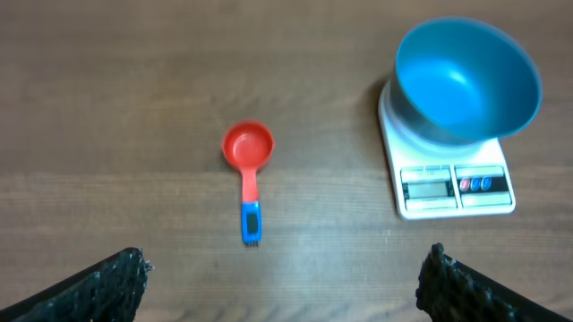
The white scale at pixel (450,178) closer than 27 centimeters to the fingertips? No
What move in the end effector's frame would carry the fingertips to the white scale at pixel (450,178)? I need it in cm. right: 21.0, then down: 11.1, then forward: 25.4
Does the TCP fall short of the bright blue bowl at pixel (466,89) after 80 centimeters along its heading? No
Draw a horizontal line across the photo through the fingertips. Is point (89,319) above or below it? Below
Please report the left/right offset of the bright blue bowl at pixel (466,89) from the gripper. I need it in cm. right: 24.8
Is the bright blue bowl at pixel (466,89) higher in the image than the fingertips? Yes
